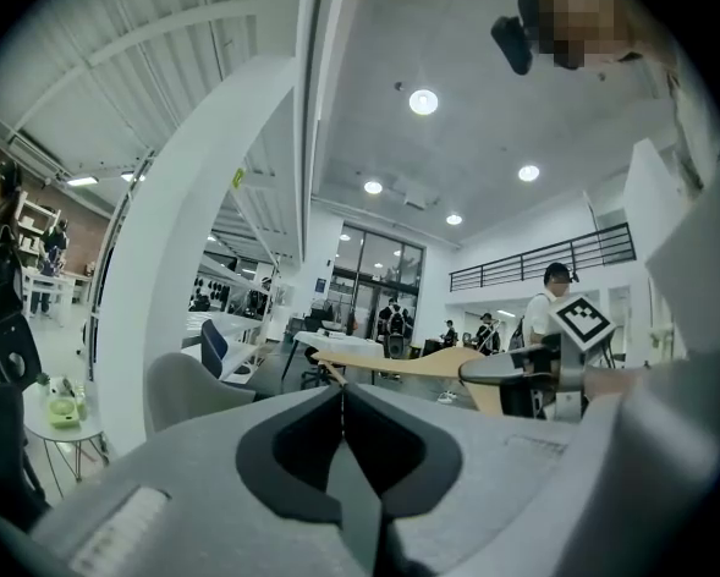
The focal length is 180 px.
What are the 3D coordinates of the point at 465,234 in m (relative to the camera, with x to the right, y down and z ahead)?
(4.341, -2.245, 6.999)

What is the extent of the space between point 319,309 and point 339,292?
10.743 feet

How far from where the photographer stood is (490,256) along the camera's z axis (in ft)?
19.167

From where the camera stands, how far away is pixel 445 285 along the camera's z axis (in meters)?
7.187

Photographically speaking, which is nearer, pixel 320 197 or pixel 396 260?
pixel 320 197

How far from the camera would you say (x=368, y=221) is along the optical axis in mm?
6525

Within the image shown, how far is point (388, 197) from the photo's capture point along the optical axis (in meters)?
5.918

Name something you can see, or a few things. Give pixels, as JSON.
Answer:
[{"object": "hanger", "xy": [411, 367]}]

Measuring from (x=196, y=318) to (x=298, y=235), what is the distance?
2534mm

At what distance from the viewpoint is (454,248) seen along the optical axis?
758.5cm

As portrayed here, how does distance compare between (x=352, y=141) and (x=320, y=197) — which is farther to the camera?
(x=320, y=197)

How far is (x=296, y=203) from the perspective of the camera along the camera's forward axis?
2.305 m

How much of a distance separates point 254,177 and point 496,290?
6872mm

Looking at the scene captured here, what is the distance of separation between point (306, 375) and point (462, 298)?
6.180 m

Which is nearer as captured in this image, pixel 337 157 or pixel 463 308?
pixel 337 157

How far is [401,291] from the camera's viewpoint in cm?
686.3

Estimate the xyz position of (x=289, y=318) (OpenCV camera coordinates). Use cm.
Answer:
(-210.6, 89.3, 519.5)

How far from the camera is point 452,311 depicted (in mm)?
7067
